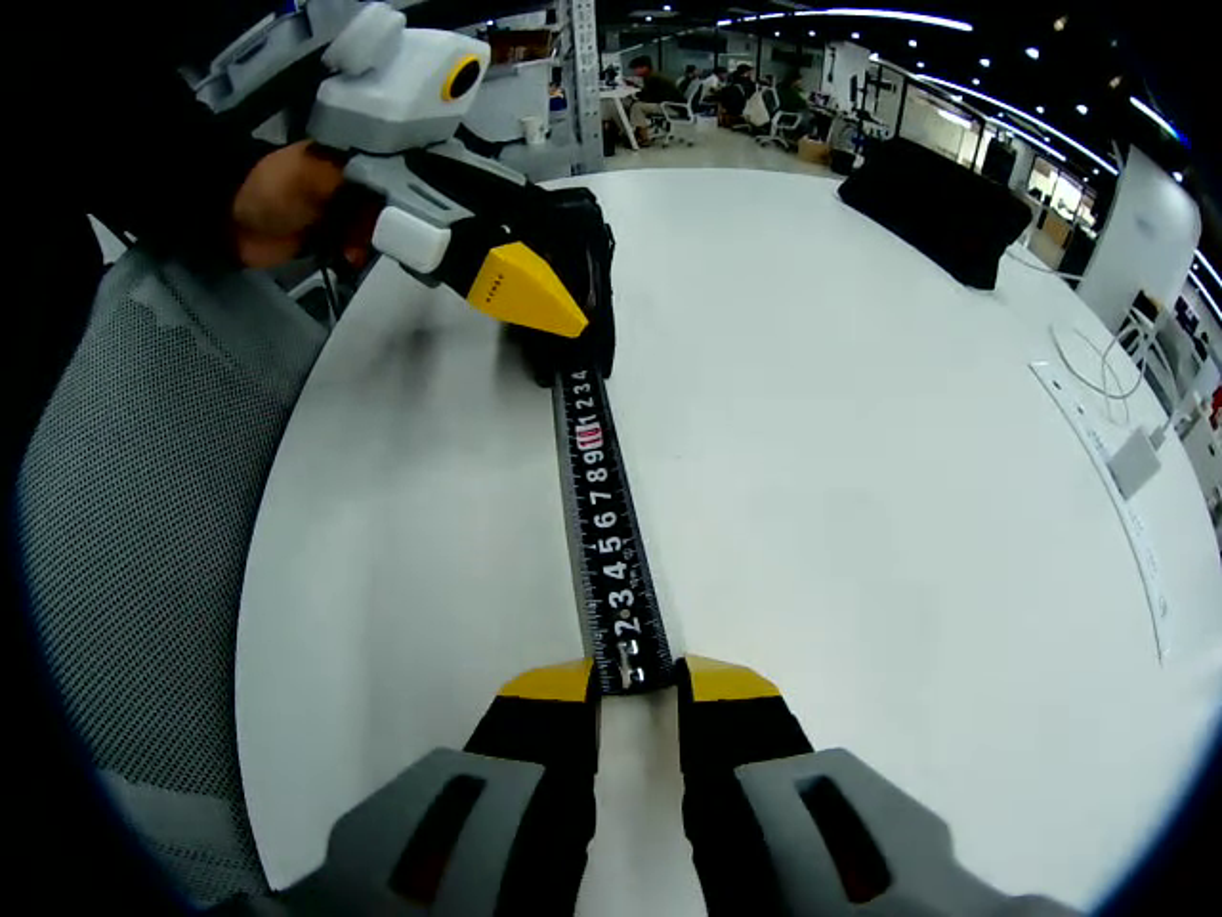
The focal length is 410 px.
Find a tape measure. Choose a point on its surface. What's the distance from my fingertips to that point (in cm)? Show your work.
Where the fingertips would meet: pixel (638, 654), depth ≈ 12.5 cm
Tape measure: pixel (625, 635), depth ≈ 11.5 cm
Forward = object depth − fingertip depth = 11.5 − 12.5 = -1.0 cm
Right of the fingertips ≈ -0.4 cm
Down from the fingertips ≈ -1.2 cm
Distance = √(forward² + right² + down²) = √((-1.0)² + (-0.4)² + (-1.2)²) = 1.6 cm
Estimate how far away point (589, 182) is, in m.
0.41
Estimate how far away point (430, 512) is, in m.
0.16
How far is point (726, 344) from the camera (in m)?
0.21
